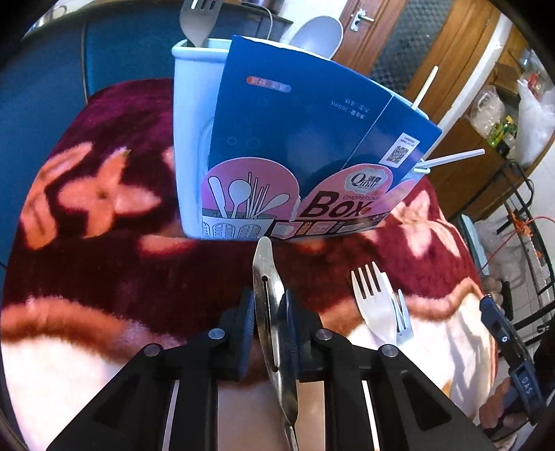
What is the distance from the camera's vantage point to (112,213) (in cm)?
13.7

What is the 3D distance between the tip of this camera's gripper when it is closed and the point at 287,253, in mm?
31

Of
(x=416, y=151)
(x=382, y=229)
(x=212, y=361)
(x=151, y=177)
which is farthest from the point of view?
(x=382, y=229)

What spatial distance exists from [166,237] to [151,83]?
30.8 cm

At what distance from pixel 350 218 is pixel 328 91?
0.328ft

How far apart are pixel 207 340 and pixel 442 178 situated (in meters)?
1.342

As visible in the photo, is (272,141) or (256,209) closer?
(272,141)

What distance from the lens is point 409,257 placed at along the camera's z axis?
184mm

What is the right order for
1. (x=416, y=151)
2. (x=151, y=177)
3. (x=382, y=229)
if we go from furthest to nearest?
(x=382, y=229) → (x=151, y=177) → (x=416, y=151)

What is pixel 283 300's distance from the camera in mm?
112

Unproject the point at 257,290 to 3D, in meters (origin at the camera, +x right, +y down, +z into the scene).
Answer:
(-0.009, 0.031, 0.123)

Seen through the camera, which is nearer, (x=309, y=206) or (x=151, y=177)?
(x=309, y=206)

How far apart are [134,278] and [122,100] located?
271mm

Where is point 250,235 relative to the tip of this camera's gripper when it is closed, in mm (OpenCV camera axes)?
(-14, -36, 9)

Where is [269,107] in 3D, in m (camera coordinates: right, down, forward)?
(-0.001, -0.047, 0.068)

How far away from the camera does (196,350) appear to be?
67 millimetres

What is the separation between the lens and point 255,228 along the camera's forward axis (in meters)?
0.134

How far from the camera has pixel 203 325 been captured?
0.107 m

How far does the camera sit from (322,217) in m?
0.136

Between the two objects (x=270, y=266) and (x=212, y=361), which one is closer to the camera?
(x=212, y=361)

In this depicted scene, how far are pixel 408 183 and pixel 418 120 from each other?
69mm

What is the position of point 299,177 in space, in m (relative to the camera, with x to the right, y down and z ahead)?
(0.013, -0.029, 0.099)

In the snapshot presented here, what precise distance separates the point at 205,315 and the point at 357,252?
125 millimetres

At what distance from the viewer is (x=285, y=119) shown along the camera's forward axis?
0.073 metres

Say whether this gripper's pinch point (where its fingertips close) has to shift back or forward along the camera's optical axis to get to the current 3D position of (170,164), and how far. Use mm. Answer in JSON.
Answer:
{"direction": "forward", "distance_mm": 33}

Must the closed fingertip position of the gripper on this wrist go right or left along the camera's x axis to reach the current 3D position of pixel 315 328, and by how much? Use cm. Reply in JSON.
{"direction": "right", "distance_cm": 1.9}

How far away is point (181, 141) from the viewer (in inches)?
3.19
